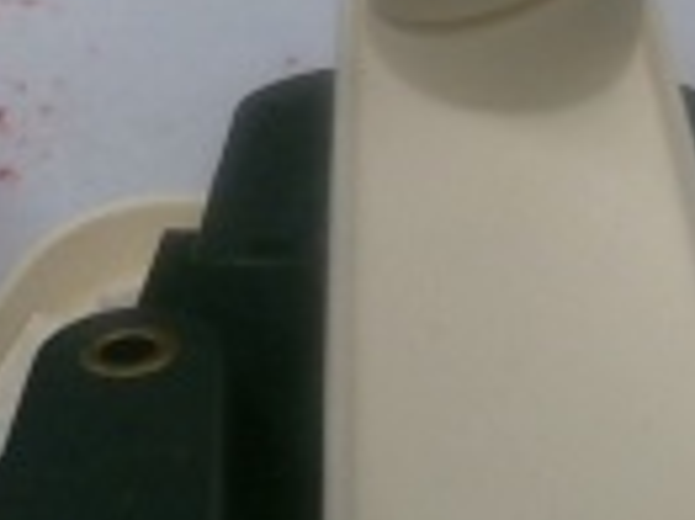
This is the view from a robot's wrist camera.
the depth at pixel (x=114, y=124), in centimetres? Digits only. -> 28.9
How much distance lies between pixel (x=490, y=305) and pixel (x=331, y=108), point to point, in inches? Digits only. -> 1.1
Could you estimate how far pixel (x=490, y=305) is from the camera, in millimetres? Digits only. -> 81
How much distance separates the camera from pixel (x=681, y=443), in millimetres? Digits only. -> 73
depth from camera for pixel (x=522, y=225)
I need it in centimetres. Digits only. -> 8.5
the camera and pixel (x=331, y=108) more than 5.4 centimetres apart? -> Yes.
